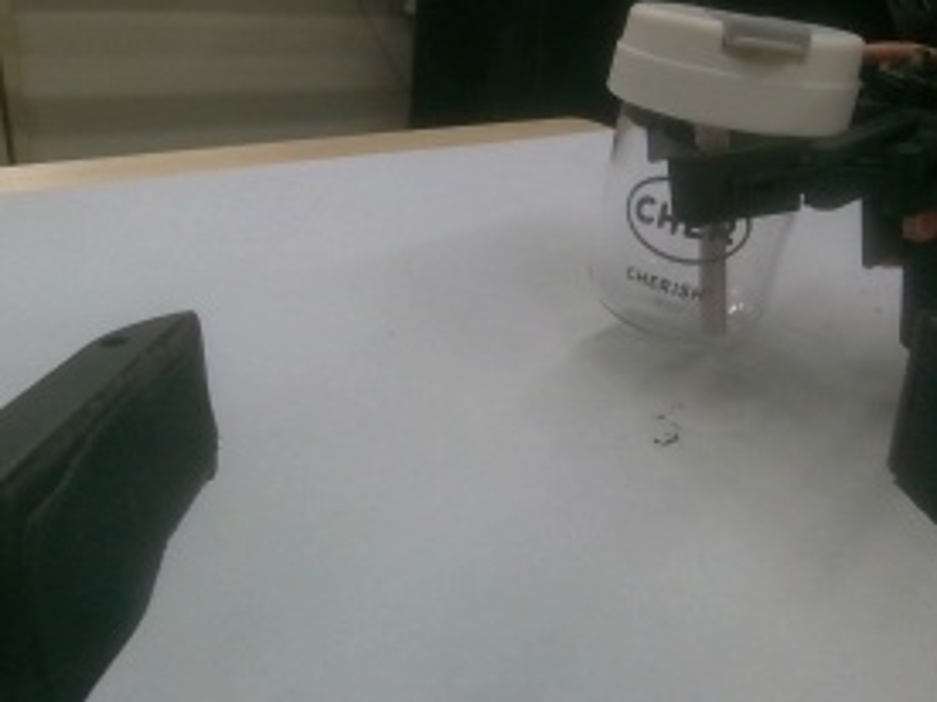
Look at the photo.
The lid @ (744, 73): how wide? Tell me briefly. In reality, the lid @ (744, 73) is 3.5 cm wide.
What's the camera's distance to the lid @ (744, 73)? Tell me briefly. The camera is separated from the lid @ (744, 73) by 22.8 cm.
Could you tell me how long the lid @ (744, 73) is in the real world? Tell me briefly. Along its longest axis, the lid @ (744, 73) measures 7.8 cm.
